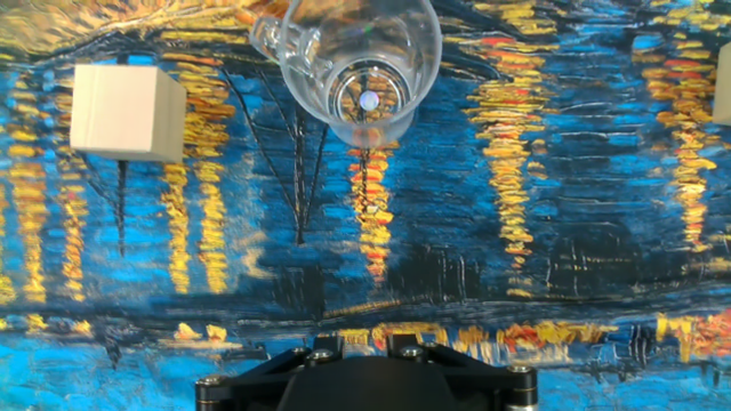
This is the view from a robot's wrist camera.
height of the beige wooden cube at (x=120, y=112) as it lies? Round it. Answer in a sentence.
In this pose, the height of the beige wooden cube at (x=120, y=112) is 6 cm.
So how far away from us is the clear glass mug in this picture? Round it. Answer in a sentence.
The range from the camera to the clear glass mug is 41 cm.
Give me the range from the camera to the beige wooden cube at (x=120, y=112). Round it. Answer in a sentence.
The depth at the beige wooden cube at (x=120, y=112) is 36 cm.
